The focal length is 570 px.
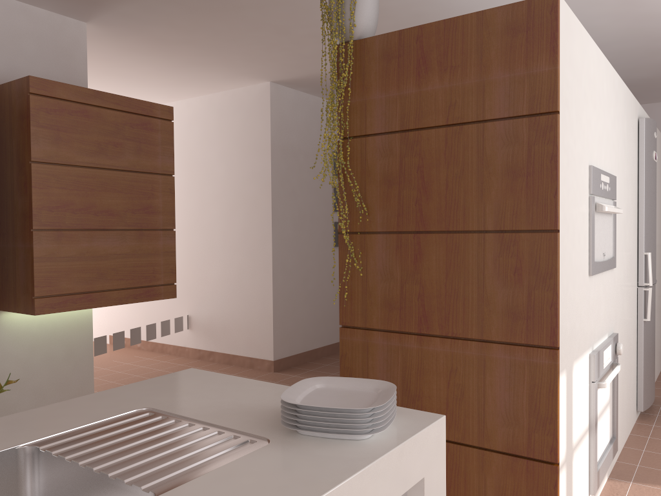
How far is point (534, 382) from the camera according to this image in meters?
2.00

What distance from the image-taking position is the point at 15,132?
2943 mm

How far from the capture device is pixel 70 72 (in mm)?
3413

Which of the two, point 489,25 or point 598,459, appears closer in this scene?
point 489,25

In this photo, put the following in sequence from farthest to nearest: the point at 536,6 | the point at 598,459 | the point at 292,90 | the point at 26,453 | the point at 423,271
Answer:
the point at 292,90 → the point at 598,459 → the point at 423,271 → the point at 536,6 → the point at 26,453

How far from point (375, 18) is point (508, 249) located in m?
1.12

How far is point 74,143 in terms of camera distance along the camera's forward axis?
305cm

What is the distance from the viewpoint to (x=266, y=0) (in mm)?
3185

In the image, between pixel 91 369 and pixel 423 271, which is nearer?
pixel 423 271

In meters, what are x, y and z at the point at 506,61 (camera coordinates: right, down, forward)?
(0.62, -0.66, 2.02)

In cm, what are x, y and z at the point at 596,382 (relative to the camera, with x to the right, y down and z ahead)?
(112, 56, 240)

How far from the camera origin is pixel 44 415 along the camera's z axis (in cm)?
128

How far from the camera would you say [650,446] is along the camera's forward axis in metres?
3.17

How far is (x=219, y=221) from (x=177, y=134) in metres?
1.02

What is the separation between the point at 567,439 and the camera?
207cm

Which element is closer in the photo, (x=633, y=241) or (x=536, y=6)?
(x=536, y=6)

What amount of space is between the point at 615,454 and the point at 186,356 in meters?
3.95

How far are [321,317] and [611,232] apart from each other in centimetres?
321

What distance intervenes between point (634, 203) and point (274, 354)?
119 inches

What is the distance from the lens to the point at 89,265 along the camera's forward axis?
3.12m

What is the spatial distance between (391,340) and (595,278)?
3.11ft

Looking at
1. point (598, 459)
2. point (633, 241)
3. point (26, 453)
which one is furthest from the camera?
point (633, 241)

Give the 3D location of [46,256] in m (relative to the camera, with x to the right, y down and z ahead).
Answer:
(-1.45, 0.04, 2.93)
